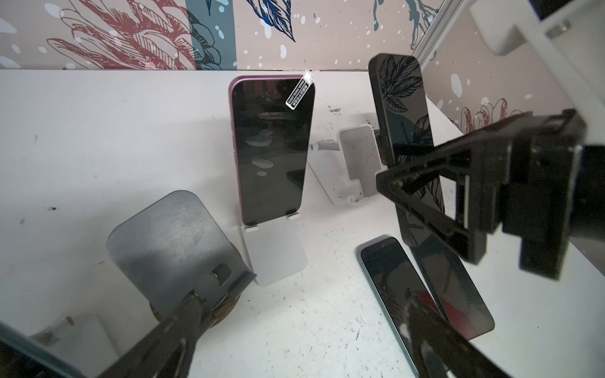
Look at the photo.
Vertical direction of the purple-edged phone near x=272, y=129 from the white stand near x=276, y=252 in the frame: up
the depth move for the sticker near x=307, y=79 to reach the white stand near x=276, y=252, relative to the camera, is farther
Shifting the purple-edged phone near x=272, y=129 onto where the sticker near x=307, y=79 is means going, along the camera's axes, 1.2 inches right, 1.4 inches up and 0.4 inches back.
